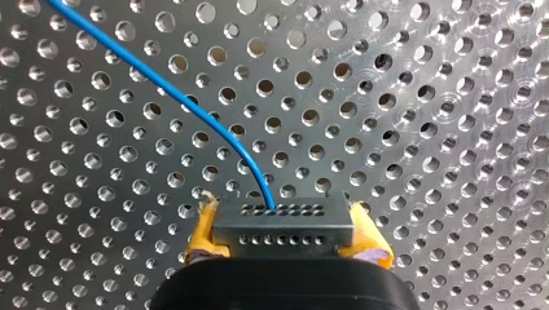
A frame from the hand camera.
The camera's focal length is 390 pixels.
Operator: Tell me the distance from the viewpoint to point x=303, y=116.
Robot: Approximately 204 millimeters
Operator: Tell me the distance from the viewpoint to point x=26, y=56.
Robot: Approximately 189 millimeters
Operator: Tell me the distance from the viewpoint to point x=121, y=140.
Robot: Approximately 205 millimeters
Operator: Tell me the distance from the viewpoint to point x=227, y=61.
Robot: Approximately 192 millimeters
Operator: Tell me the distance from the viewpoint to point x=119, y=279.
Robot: Approximately 238 millimeters
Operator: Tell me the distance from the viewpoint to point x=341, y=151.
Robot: Approximately 210 millimeters
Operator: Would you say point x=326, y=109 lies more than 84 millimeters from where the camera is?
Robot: Yes
